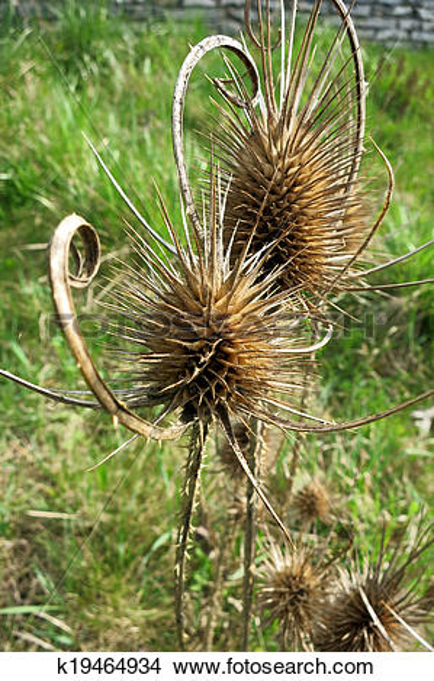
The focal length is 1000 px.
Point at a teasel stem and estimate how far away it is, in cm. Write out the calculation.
Pixel: (186, 525)
Endpoints: (180, 649), (201, 420)
Apparent span = √((201 - 180)² + (649 - 420)²) = 230 px
Actual span ≈ 9.6 cm
Depth = focal length · actual span / apparent span = 1000 · 9.6 / 230 = 41.7 cm
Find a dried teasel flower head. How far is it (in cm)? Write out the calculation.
Pixel: (205, 332)
Endpoints: (132, 234), (277, 419)
Apparent span = √((277 - 132)² + (419 - 234)²) = 235 px
Actual span ≈ 9.6 cm
Depth = focal length · actual span / apparent span = 1000 · 9.6 / 235 = 40.9 cm
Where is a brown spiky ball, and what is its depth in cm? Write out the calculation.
Pixel: (293, 594)
Endpoints: (292, 549), (295, 649)
Apparent span = √((295 - 292)² + (649 - 549)²) = 100 px
Actual span ≈ 5.6 cm
Depth = focal length · actual span / apparent span = 1000 · 5.6 / 100 = 56.0 cm
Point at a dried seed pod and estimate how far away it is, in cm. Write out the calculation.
Pixel: (312, 503)
Endpoints: (308, 525), (317, 480)
Apparent span = √((317 - 308)² + (525 - 480)²) = 46 px
Actual span ≈ 3.0 cm
Depth = focal length · actual span / apparent span = 1000 · 3.0 / 46 = 65.2 cm
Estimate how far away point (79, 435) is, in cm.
82.7
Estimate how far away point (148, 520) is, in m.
0.768
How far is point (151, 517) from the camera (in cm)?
77.0
